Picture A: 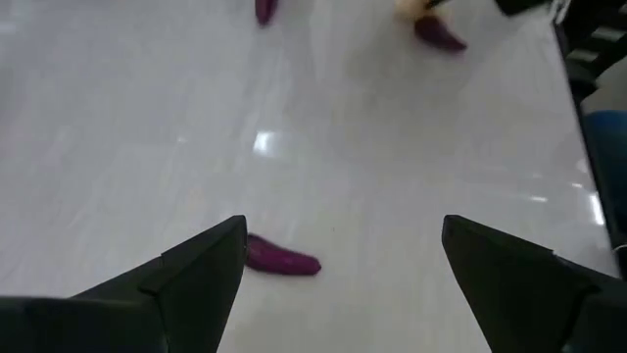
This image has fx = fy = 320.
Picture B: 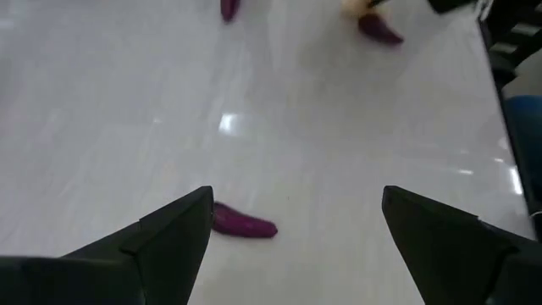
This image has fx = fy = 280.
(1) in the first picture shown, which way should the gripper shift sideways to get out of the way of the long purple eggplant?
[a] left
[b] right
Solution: [a]
